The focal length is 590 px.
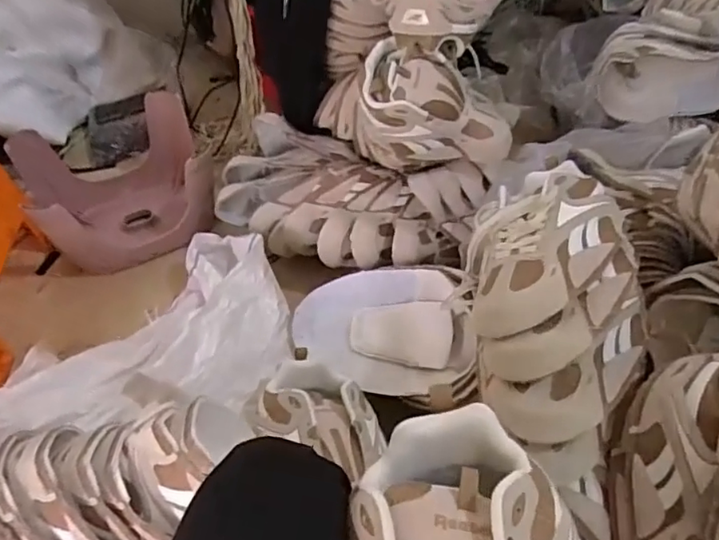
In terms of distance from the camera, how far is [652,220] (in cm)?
77.3

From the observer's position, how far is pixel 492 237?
672 mm

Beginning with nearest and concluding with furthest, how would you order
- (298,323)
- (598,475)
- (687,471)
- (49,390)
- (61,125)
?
(687,471) → (598,475) → (49,390) → (298,323) → (61,125)

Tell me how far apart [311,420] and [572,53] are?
943 millimetres

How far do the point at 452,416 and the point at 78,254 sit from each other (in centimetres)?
80.4

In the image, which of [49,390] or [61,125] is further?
[61,125]

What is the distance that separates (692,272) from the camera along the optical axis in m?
0.646

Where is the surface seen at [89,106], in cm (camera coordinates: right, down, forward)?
(-59.8, -36.2, 130.9)

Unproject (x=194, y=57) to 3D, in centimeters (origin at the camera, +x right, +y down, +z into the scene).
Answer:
(-37.1, -47.7, 132.9)

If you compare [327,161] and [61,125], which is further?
[61,125]

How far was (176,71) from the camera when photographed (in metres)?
1.316

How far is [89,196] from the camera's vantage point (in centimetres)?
113.8

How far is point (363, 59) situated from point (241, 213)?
1.139 feet

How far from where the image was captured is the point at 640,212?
776 mm

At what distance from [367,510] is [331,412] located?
0.380 meters

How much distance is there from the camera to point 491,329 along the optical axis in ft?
1.988

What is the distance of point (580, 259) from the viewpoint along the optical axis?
0.608 meters

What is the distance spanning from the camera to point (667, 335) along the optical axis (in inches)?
26.90

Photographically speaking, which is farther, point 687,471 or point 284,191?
point 284,191

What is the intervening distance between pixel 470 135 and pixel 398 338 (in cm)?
29.8

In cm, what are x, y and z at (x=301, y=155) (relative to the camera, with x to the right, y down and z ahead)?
(-9.6, -19.1, 98.1)

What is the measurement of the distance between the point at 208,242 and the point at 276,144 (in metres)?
0.206

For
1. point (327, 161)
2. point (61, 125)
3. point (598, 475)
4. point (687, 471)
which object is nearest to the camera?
point (687, 471)
